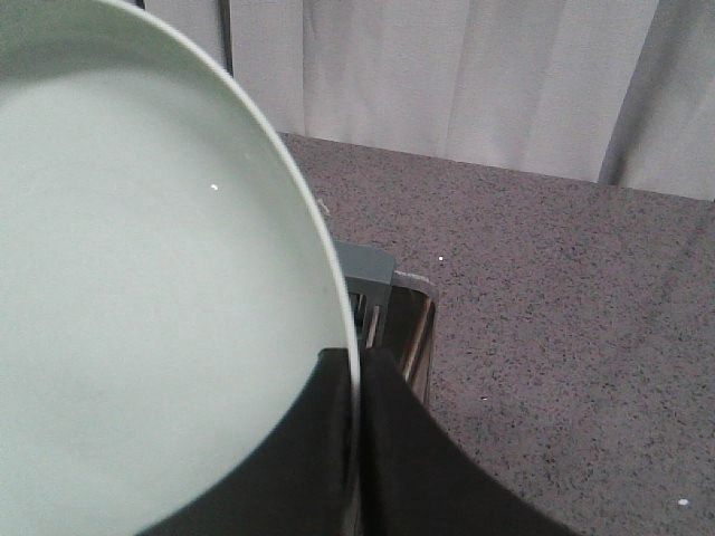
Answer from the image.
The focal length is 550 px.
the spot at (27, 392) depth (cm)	16.9
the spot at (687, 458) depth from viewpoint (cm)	32.3
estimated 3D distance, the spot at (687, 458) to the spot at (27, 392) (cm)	33.6
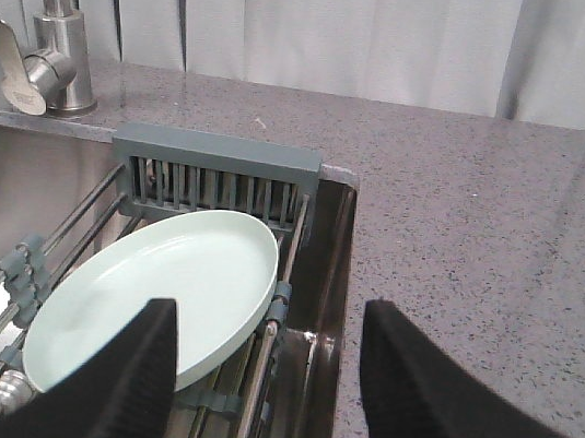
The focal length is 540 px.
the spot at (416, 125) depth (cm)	58.1
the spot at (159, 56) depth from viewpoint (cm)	64.3
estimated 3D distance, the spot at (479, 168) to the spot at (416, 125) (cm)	9.7
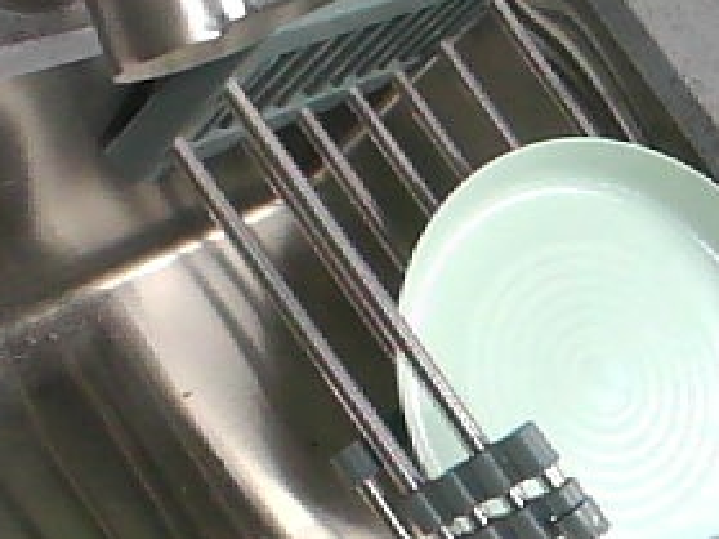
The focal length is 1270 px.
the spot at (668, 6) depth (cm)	58.5
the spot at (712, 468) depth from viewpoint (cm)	48.9
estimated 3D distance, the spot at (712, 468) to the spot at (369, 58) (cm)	20.5
